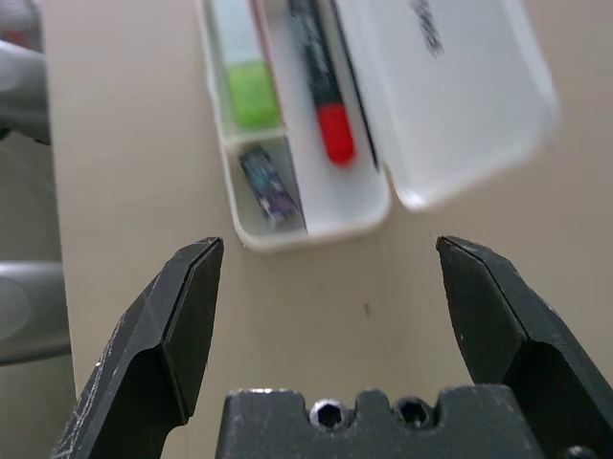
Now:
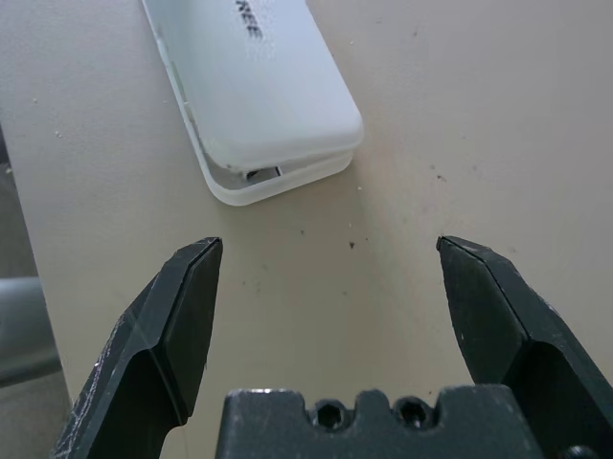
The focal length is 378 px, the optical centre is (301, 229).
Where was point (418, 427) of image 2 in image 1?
on the gripper
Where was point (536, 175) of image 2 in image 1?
[572, 264]
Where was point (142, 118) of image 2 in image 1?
[181, 146]
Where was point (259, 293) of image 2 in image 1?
[266, 341]
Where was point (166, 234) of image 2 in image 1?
hidden
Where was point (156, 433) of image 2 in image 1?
on the gripper
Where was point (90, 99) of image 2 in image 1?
[135, 121]
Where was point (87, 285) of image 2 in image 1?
[107, 306]
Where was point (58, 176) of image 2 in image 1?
[96, 194]
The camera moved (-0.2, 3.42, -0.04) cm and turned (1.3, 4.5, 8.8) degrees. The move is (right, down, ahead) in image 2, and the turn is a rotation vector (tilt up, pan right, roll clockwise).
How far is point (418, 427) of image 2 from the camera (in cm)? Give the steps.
Match in image 1: it moves with the camera, so can't triangulate
Depth by eye ≈ 5.7 cm
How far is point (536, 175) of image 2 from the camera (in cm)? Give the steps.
Match in image 1: (572, 264)
Lens distortion: small
Without the rotation = (572, 264) rotated by (-1.3, -4.5, -8.8) degrees = (532, 233)
Disparity in y = 233 - 175 = 58 px
Pixels from centre = 233 - 229 = 4 px
Depth = (focal length * move down - pixels from centre * move ahead) / disparity = (378 * 3.42 - 4 * (-0.04)) / 58 = (1292.76 - (-0.16)) / 58 = 1292.92 / 58 = 22.3 cm
